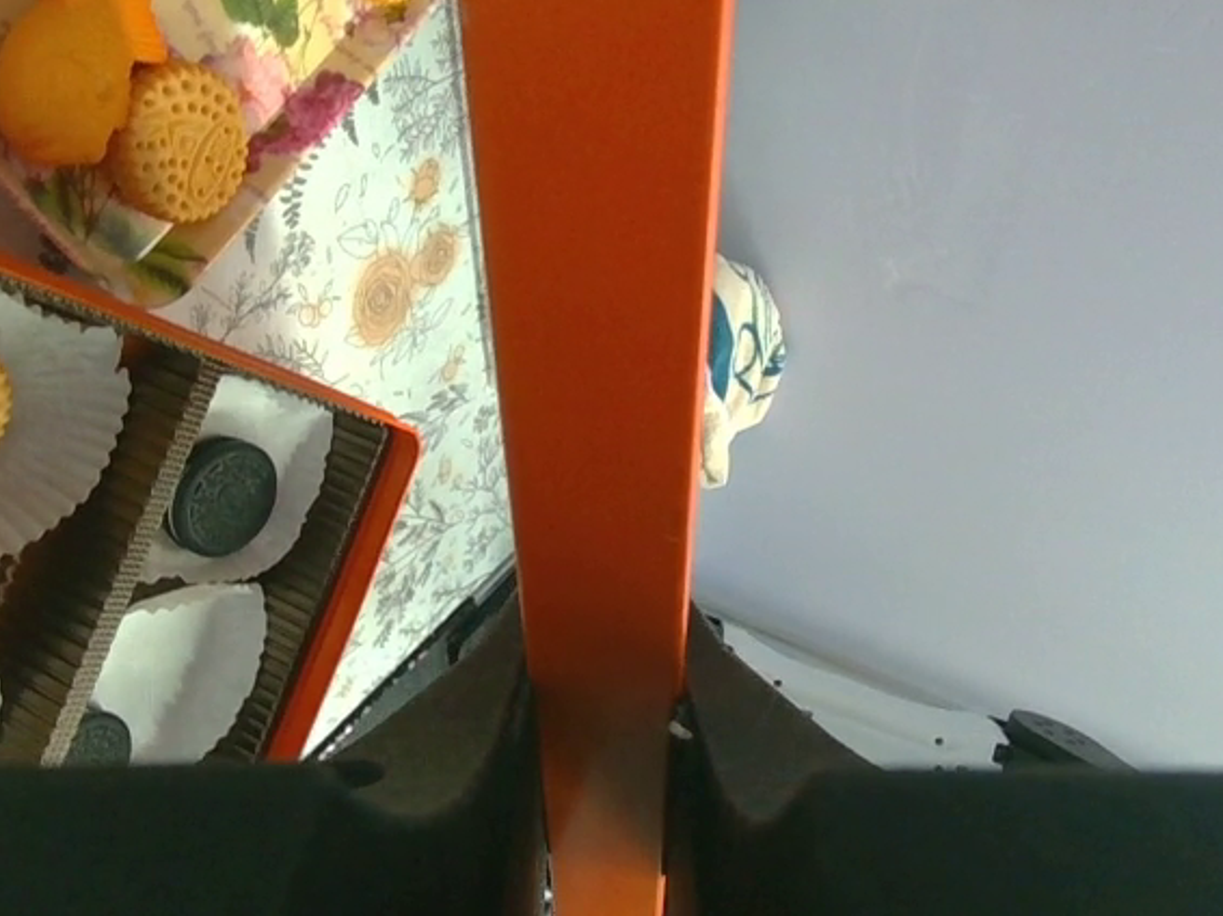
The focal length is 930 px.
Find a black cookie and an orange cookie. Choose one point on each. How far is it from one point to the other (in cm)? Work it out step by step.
Black cookie: at (219, 508), depth ≈ 34.9 cm
Orange cookie: at (182, 141), depth ≈ 28.2 cm
Offset across the image ≈ 11.7 cm
Depth offset = 34.9 − 28.2 = 6.7 cm
Straight-line distance = √(offset across the image² + depth offset²) = √(11.7² + 6.7²) = 13.5 cm
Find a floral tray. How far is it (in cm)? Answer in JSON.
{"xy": [258, 9], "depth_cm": 30.4}
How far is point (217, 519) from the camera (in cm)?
35.1
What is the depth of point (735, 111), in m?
0.746
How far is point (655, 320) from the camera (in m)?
0.068
